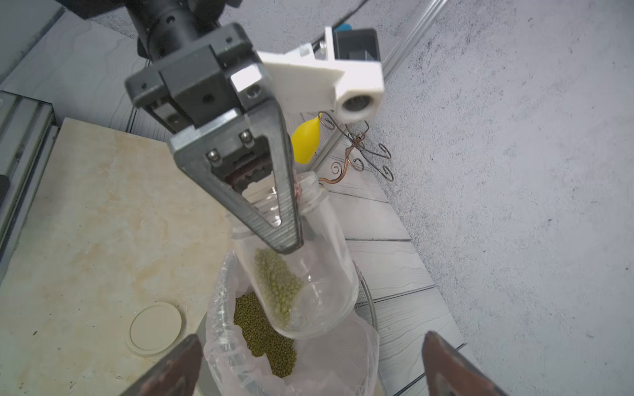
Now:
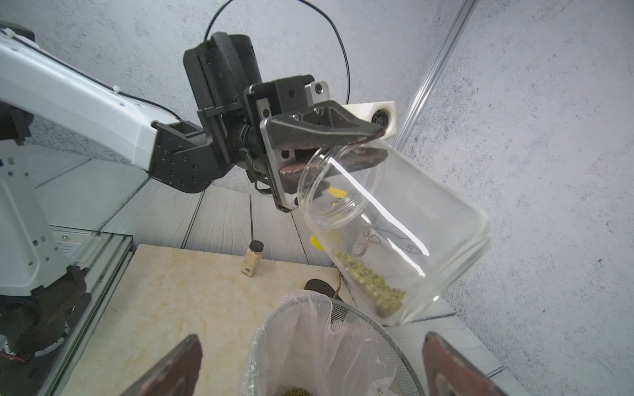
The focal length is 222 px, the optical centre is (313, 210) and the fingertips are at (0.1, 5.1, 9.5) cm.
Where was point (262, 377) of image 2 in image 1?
[231, 299]
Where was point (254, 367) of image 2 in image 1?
[224, 293]
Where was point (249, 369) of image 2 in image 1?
[219, 295]
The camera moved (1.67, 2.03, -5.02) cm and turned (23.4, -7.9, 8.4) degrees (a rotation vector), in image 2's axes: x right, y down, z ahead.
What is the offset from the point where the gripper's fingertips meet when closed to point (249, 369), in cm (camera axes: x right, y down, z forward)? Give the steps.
Match in image 1: (219, 295)
Lens distortion: small
Corrected for the turn = (219, 295) rotated by (-23.4, 7.9, -8.4) degrees = (255, 434)
Shift in y = 434 - 369 = 65 px
Pixels from centre = 434 - 210 = 224 px
Depth = (focal length * move down - pixels from centre * move ahead) / shift = (222 * 2.03 - 224 * (-5.02)) / 65 = (450.66 - (-1124.48)) / 65 = 1575.14 / 65 = 24.2 cm
Right of the camera ≈ -7.0 cm
Down from the camera ≈ 16.1 cm
Offset = (right, down, depth) - fingertips = (-7.0, 16.1, 24.2) - (0.1, 5.1, 9.5) = (-7.1, 11.0, 14.7) cm
Between the fingers? no
